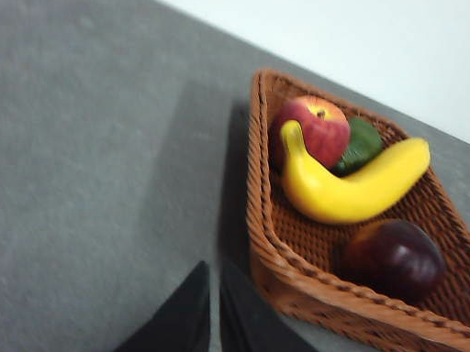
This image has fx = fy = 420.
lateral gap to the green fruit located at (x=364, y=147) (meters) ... 0.14 to the right
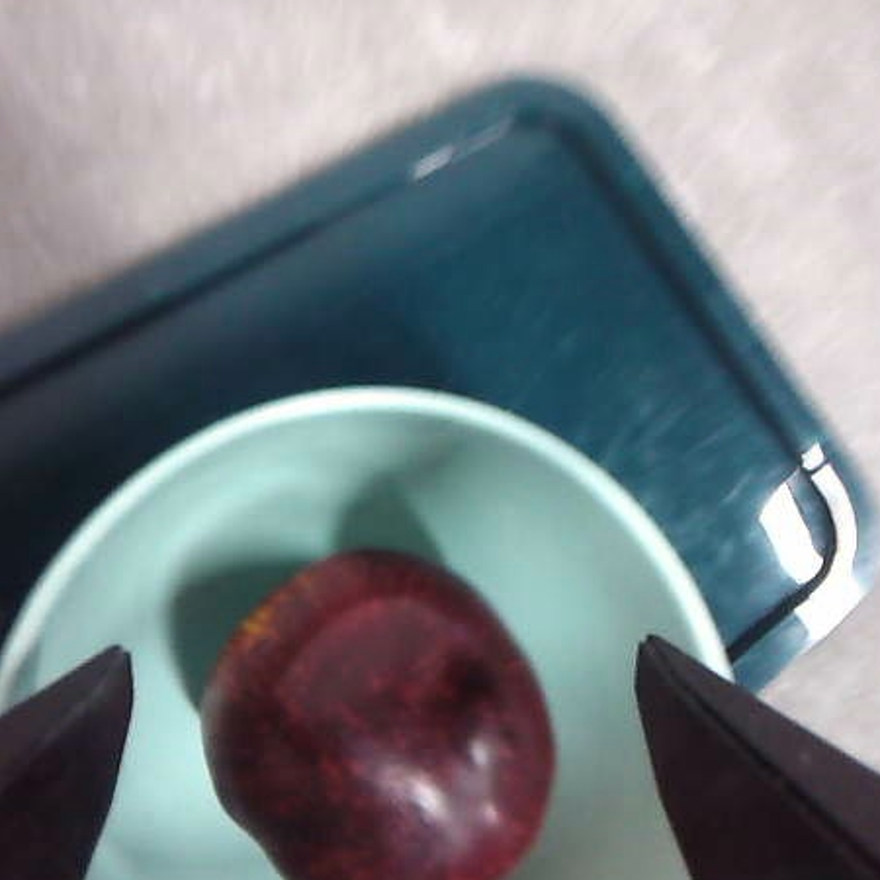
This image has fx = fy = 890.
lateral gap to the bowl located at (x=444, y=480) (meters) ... 0.01 to the right
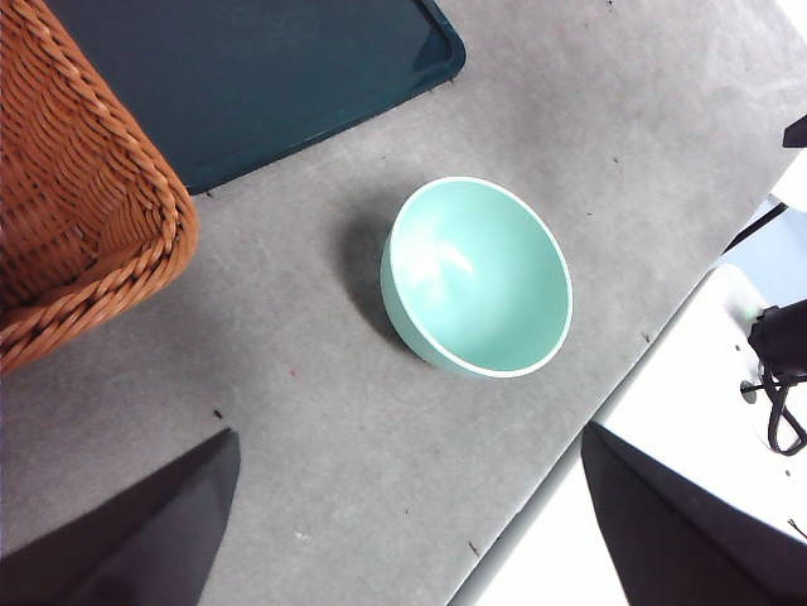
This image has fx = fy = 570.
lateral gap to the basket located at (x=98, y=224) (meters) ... 0.15 to the left
